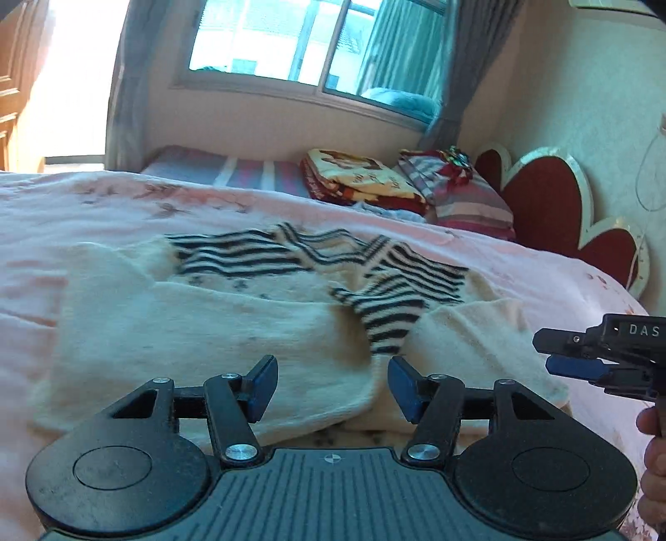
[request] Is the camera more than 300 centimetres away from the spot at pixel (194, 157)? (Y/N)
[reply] N
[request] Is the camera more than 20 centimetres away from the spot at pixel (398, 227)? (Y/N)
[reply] Y
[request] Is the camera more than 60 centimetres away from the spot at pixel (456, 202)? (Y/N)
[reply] Y
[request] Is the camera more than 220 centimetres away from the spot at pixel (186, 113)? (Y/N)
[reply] N
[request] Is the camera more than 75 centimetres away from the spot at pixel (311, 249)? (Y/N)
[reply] N
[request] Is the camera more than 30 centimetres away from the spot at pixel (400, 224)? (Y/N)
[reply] Y
